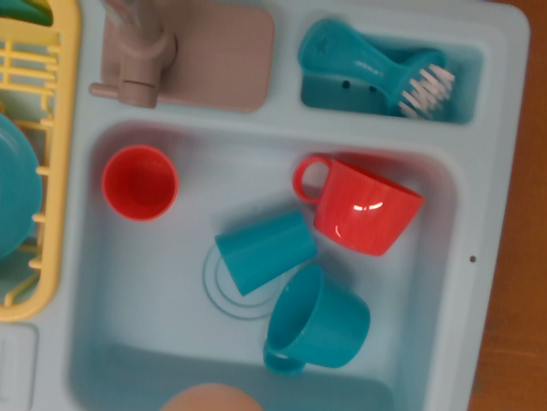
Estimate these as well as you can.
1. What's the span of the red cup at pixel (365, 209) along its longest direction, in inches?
I'd put the red cup at pixel (365, 209) at 2.9 inches.
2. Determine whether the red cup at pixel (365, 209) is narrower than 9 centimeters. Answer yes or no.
Yes
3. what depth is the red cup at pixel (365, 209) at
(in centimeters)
Maybe 36.2 centimeters.
